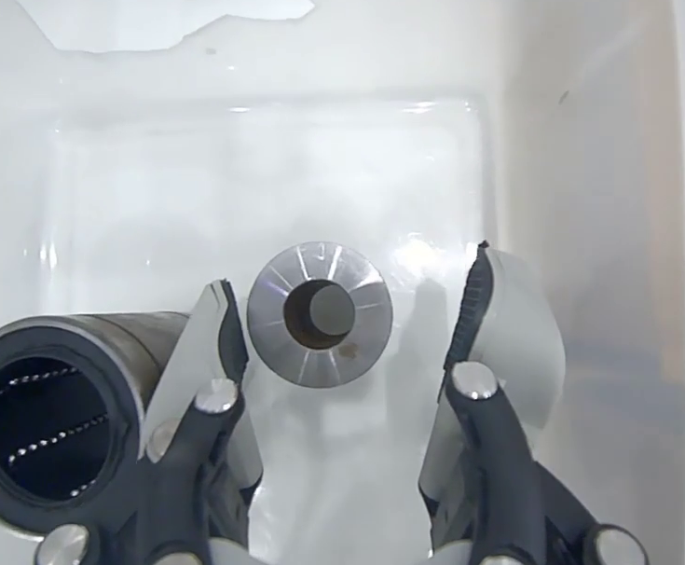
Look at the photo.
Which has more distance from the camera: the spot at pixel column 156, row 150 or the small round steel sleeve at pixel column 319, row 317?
spot at pixel column 156, row 150
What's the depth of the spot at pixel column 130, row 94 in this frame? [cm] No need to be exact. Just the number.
17
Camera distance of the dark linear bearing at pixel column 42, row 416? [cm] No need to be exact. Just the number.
12
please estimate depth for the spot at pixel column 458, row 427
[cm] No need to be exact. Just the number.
8
